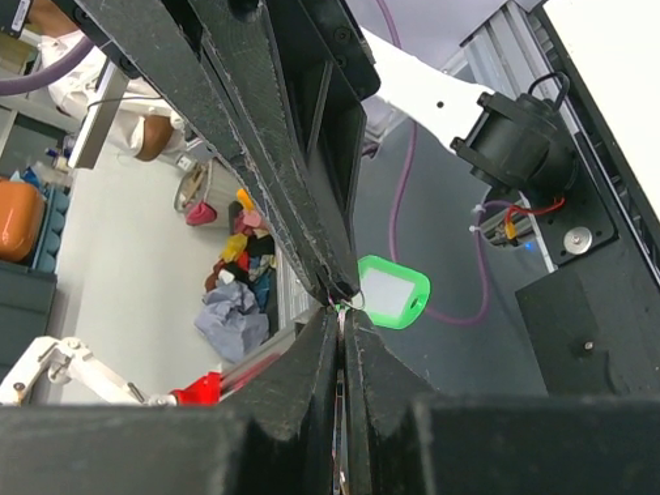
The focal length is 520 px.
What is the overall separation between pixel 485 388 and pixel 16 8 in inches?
31.74

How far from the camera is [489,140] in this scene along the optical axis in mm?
466

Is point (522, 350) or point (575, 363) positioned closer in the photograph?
point (575, 363)

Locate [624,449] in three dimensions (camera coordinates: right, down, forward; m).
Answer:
(0.018, 0.013, 0.031)

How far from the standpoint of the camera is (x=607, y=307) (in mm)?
472

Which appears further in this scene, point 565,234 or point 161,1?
point 565,234

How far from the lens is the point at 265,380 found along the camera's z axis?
8.9cm

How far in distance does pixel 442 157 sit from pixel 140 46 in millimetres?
618

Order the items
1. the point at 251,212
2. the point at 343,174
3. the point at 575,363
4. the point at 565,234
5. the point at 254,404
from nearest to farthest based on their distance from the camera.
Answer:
1. the point at 254,404
2. the point at 343,174
3. the point at 575,363
4. the point at 565,234
5. the point at 251,212

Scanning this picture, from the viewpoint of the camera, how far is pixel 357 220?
0.83m

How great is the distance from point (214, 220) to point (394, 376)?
107.20 inches

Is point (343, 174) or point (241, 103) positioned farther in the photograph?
point (343, 174)

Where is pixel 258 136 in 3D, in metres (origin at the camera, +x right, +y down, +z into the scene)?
(-0.019, -0.030, 0.139)

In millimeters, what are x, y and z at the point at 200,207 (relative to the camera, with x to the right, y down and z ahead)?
(-655, -206, 2647)

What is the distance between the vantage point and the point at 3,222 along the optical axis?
81.52 inches

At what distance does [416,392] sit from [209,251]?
8.875 feet

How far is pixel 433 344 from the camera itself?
634 mm

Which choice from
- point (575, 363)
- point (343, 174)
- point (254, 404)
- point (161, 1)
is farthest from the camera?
point (575, 363)

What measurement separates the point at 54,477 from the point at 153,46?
131 mm

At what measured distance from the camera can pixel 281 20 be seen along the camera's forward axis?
0.524 ft

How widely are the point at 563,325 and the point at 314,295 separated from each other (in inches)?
17.01

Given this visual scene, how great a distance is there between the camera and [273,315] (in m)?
2.44

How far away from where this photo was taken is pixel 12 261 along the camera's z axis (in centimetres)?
207.9
